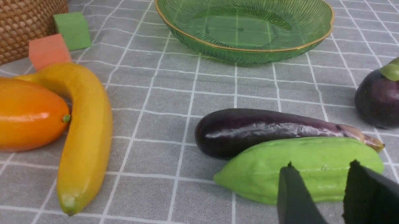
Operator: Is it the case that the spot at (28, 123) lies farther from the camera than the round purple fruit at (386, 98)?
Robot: No
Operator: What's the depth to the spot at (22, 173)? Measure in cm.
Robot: 25.3 cm
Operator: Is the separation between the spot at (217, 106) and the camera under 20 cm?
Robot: No
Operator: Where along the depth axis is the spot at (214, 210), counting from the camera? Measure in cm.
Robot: 23.2 cm
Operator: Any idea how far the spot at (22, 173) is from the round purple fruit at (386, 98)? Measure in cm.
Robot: 33.1 cm
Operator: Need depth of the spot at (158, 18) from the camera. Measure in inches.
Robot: 18.5 in
